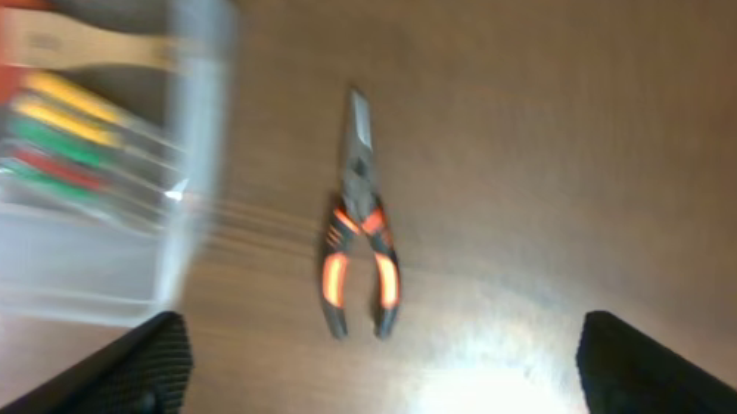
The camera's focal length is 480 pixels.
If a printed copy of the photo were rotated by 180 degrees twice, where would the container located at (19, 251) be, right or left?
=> left
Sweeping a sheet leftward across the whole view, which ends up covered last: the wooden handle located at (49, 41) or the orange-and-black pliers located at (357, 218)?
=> the wooden handle
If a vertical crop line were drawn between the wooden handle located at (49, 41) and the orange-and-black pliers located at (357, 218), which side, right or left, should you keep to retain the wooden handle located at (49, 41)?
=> left
